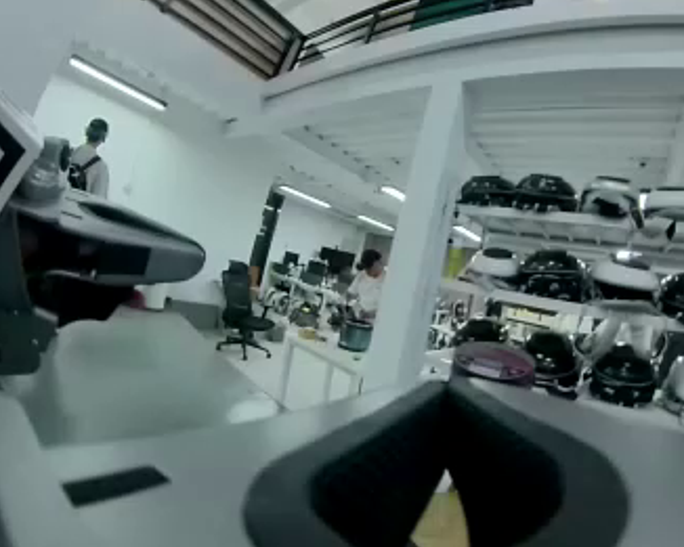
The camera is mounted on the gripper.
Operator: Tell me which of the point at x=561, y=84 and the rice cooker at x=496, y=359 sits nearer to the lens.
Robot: rice cooker at x=496, y=359
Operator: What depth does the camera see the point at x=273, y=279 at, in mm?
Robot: 7043
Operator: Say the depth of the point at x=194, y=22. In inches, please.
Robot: 108.0
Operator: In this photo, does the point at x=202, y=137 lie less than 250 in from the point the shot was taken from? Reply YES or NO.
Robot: YES
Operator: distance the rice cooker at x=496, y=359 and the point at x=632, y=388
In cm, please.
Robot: 79.8
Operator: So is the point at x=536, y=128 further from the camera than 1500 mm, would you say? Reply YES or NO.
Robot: YES
